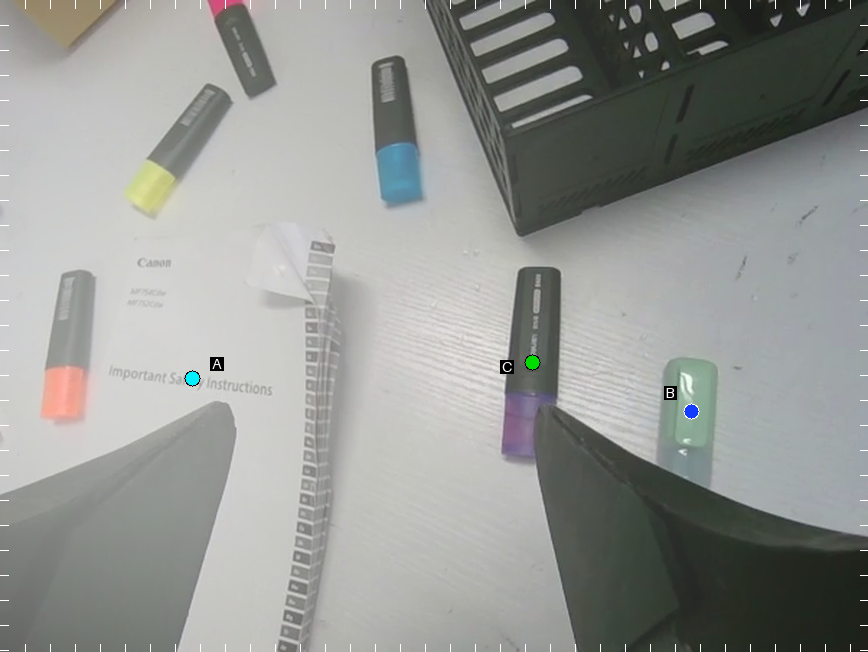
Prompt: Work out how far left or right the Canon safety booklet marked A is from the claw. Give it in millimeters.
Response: left by 130

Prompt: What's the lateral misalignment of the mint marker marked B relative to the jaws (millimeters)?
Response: right by 146

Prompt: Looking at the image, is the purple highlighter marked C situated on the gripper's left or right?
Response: right

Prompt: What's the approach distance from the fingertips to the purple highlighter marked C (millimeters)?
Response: 105

